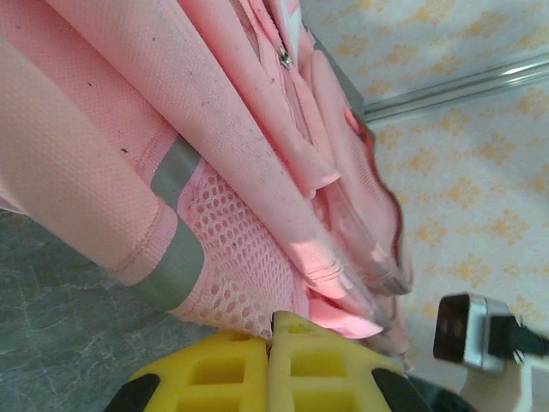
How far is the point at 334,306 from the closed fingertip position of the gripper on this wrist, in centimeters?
6.0

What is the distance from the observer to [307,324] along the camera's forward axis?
0.270 ft

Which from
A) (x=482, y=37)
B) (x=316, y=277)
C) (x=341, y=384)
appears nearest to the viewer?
(x=341, y=384)

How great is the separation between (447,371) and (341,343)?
2.065ft

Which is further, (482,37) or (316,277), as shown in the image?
(482,37)

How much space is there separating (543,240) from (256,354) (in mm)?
639

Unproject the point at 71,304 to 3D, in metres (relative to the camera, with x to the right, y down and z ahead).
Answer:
(-0.111, 0.055, 0.187)

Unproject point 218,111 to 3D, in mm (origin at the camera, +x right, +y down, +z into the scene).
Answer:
(-13, -25, 87)

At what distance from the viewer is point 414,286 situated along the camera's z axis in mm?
632

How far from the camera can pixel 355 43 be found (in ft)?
1.806

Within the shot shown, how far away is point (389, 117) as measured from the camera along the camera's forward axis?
0.717 m

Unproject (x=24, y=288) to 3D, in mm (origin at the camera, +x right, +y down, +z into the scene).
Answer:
(-125, 42, 170)

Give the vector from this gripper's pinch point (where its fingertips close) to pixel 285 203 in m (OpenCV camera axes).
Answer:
(0.004, -0.036, 0.014)

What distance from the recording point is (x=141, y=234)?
0.197 ft

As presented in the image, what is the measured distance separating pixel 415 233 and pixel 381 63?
32.1 centimetres

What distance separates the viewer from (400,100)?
69.3cm

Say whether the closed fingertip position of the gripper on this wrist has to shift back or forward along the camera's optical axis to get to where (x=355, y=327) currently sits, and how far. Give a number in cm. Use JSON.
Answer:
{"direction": "forward", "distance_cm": 6.1}

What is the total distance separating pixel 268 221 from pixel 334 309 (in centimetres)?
6.2

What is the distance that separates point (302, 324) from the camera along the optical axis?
83 mm

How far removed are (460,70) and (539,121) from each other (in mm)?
157

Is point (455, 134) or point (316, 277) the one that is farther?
point (455, 134)

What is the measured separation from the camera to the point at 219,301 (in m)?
0.072

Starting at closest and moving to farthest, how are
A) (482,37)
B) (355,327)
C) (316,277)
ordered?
(316,277) < (355,327) < (482,37)

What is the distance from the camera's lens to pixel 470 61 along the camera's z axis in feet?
1.924

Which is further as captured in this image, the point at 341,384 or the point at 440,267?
the point at 440,267

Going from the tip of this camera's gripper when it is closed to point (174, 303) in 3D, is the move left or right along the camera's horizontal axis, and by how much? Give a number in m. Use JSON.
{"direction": "left", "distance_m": 0.020}

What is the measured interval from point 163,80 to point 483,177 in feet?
2.174
